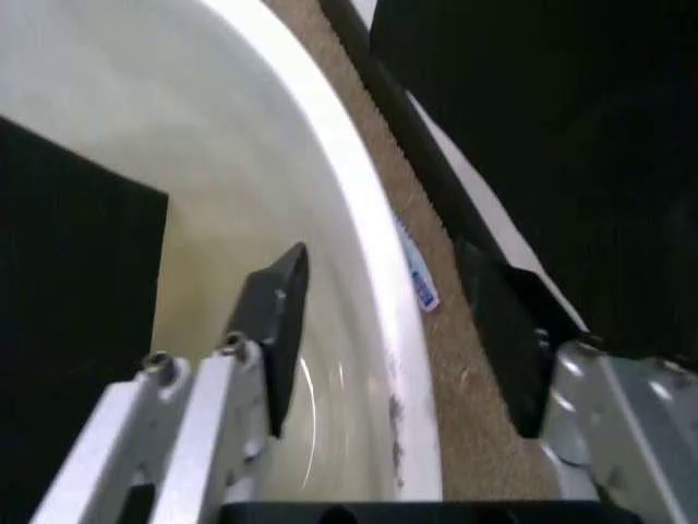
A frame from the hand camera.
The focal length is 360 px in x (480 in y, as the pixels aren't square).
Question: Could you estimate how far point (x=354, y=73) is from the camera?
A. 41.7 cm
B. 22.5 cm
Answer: A

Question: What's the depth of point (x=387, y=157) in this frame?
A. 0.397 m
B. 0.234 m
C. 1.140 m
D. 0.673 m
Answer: A

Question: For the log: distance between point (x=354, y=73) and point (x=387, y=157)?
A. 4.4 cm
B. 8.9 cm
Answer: B

